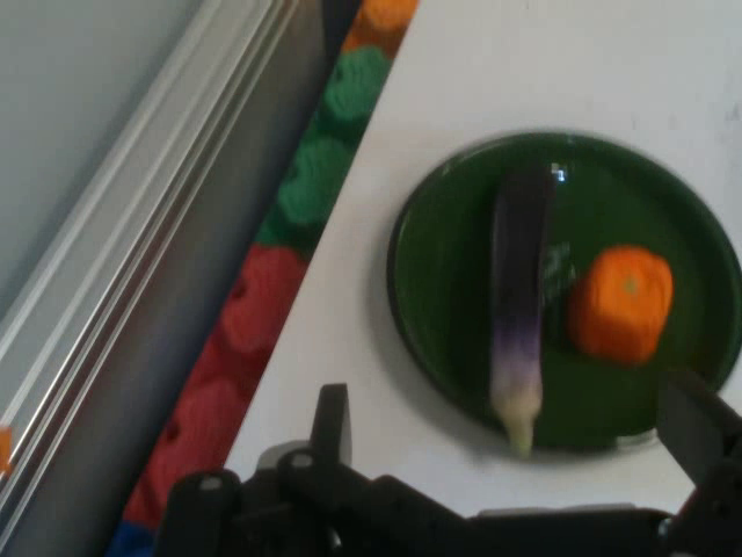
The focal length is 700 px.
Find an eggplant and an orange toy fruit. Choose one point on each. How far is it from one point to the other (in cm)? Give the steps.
Eggplant: pixel (519, 306), depth ≈ 41.9 cm
Orange toy fruit: pixel (622, 302), depth ≈ 42.2 cm
Gap across the image ≈ 6.1 cm
Depth gap = 42.2 − 41.9 = 0.3 cm
Total distance = √(gap across the image² + depth gap²) = √(6.1² + 0.3²) = 6.1 cm
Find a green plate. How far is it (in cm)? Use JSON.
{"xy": [439, 280], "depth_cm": 47.1}
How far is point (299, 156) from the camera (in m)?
0.779
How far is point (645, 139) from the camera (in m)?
0.533
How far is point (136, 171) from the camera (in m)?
0.556
